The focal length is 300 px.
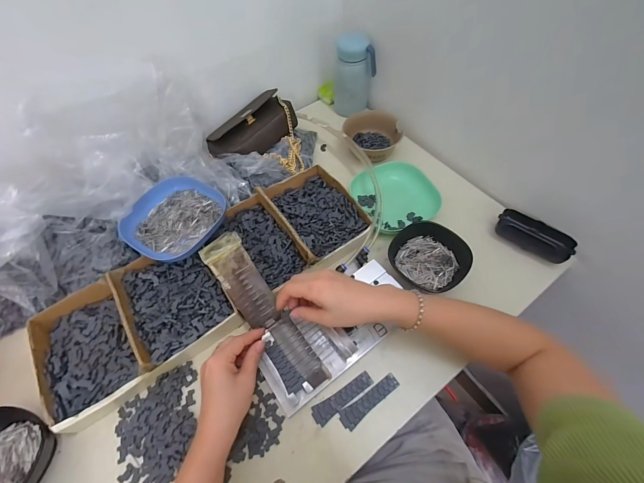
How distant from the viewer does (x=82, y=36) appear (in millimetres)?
502

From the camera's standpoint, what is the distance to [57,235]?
44.9cm

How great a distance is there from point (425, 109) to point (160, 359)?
657mm

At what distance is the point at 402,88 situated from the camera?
2.173ft

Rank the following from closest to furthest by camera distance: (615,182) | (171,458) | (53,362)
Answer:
(615,182), (171,458), (53,362)

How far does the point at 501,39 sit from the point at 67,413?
2.569ft

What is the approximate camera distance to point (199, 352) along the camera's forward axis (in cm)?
42.2

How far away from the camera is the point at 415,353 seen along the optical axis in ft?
1.316

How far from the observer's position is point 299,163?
554mm

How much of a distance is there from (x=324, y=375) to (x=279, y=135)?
0.428 m

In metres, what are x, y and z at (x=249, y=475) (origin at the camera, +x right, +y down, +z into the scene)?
(-0.083, 0.269, 0.347)

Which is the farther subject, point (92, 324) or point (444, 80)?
point (444, 80)

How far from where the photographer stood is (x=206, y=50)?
0.558 metres

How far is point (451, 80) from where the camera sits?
0.571 metres

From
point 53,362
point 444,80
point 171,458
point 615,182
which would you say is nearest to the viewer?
point 615,182

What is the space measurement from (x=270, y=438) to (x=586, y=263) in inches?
19.48

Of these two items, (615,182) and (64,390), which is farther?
(64,390)

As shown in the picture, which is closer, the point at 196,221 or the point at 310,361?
the point at 310,361

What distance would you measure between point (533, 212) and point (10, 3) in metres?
0.945

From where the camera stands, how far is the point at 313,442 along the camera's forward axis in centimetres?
36.1

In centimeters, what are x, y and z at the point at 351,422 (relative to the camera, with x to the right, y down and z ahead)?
(3.6, 22.0, 36.7)

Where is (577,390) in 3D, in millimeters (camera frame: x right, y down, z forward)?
(249, 145, 294)

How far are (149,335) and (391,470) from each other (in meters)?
0.412
